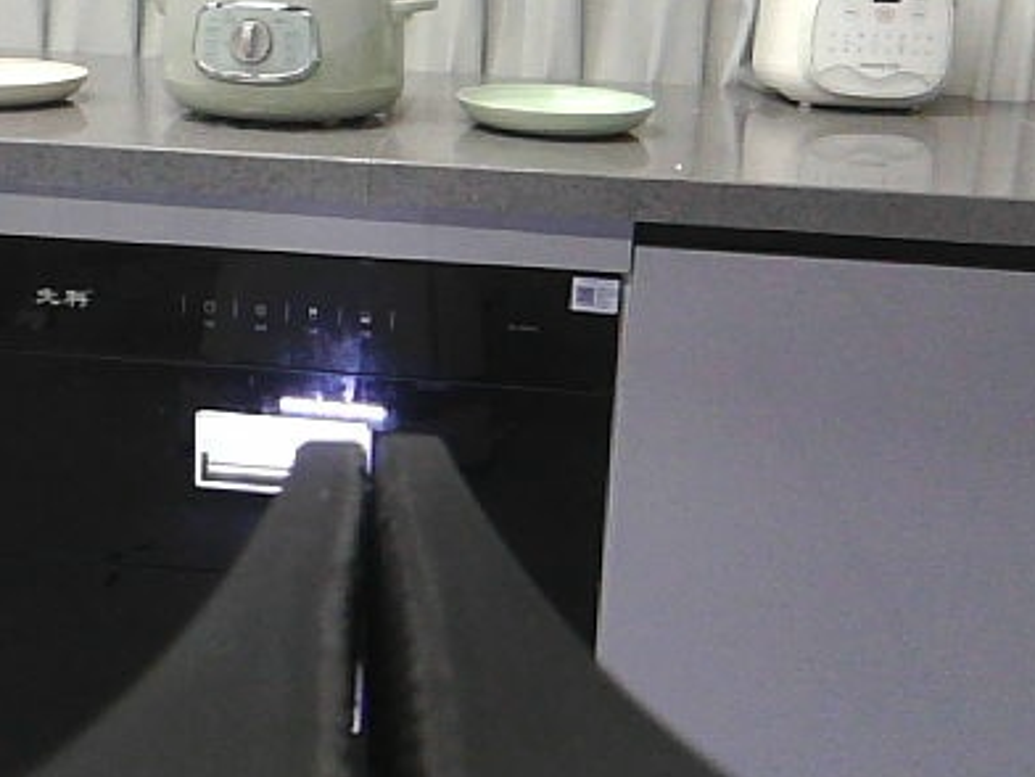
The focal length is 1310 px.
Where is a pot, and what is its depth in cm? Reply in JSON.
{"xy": [254, 51], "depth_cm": 129.7}
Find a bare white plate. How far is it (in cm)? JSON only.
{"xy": [518, 104], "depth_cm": 129.4}
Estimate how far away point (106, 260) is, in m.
1.204
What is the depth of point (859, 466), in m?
1.127
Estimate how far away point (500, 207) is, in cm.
109.3
